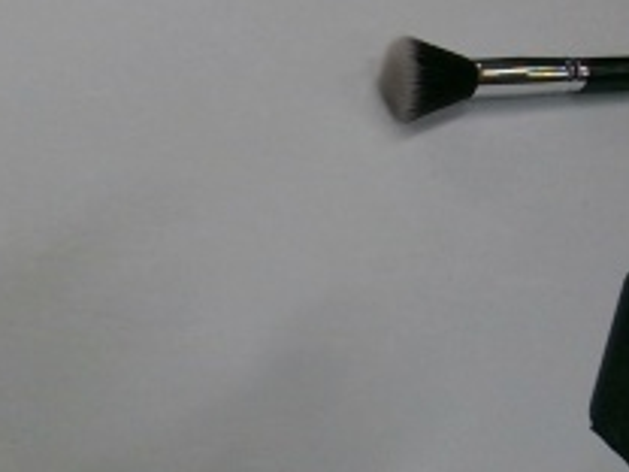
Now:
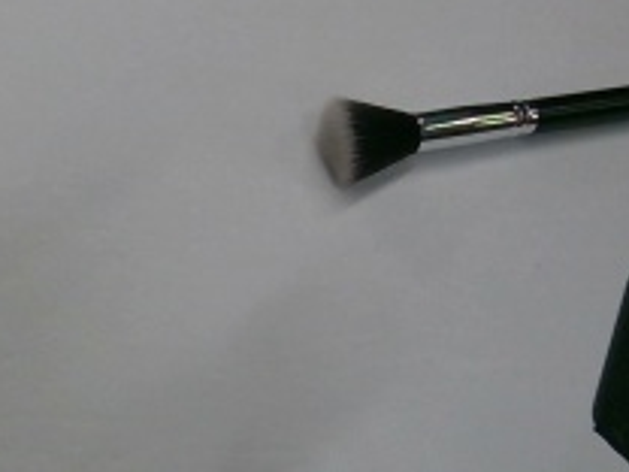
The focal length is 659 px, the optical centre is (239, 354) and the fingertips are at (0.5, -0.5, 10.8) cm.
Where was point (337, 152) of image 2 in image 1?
[399, 84]
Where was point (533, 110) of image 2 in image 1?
[584, 67]
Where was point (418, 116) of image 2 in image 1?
[477, 61]
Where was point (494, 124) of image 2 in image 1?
[547, 76]
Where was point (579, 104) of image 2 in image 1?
[627, 67]
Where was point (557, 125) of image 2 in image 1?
[605, 86]
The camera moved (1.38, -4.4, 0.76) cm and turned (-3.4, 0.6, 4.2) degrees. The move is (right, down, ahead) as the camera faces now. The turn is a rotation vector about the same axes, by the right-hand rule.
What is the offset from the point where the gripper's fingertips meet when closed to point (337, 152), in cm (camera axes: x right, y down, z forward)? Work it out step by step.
In image 1: (399, 84)
Lens distortion: small
Without the rotation = (399, 84) rotated by (3.4, -0.6, -4.2) degrees = (374, 27)
Shift in y = 27 - 152 = -125 px
Pixels from centre = 27 - 354 = -327 px
Depth = (focal length * move down - pixels from centre * move ahead) / shift = (659 * (-4.4) - (-327) * 0.76) / (-125) = (-2899.6 - (-248.52)) / (-125) = -2651.08 / (-125) = 21.2 cm
Right of the camera = (x - centre x) * depth / focal length = (337 - 239) * 21.2 / 659 = 3.2 cm
Down from the camera = (y - centre y) * depth / focal length = (152 - 354) * 21.2 / 659 = -6.5 cm
Offset = (right, down, depth) - fingertips = (3.2, -6.5, 21.2) - (0.5, -0.5, 10.8) = (2.7, -6.0, 10.4) cm
If I closed now, would that point be between the fingertips? no
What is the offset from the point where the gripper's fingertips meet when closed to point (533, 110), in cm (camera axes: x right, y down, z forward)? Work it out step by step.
In image 1: (584, 67)
Lens distortion: small
Without the rotation = (584, 67) rotated by (3.4, -0.6, -4.2) degrees = (561, -4)
Shift in y = -4 - 110 = -114 px
Pixels from centre = -4 - 354 = -358 px
Depth = (focal length * move down - pixels from centre * move ahead) / shift = (659 * (-4.4) - (-358) * 0.76) / (-114) = (-2899.6 - (-272.08)) / (-114) = -2627.52 / (-114) = 23.0 cm
Right of the camera = (x - centre x) * depth / focal length = (533 - 239) * 23.0 / 659 = 10.3 cm
Down from the camera = (y - centre y) * depth / focal length = (110 - 354) * 23.0 / 659 = -8.5 cm
Offset = (right, down, depth) - fingertips = (10.3, -8.5, 23.0) - (0.5, -0.5, 10.8) = (9.8, -8.0, 12.2) cm
If I closed now, would that point be between the fingertips? no
